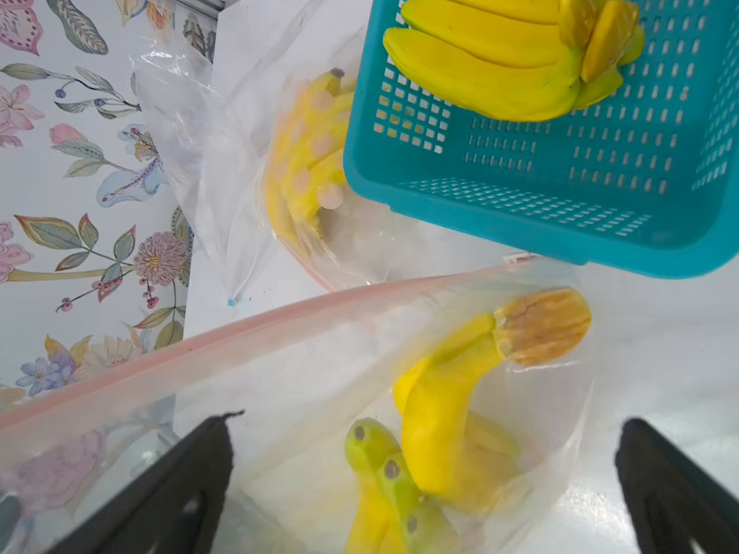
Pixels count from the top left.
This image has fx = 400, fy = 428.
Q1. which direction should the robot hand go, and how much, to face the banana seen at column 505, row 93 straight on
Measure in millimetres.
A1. right 54 / up 40

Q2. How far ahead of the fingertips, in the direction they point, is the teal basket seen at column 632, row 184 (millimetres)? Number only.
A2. 205

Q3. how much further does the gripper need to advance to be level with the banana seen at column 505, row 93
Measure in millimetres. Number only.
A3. 219

